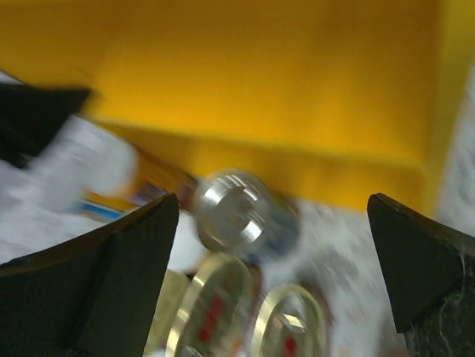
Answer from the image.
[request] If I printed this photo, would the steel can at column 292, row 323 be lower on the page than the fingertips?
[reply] yes
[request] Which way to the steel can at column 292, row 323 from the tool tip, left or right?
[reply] right
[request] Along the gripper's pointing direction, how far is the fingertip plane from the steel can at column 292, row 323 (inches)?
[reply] 0.3
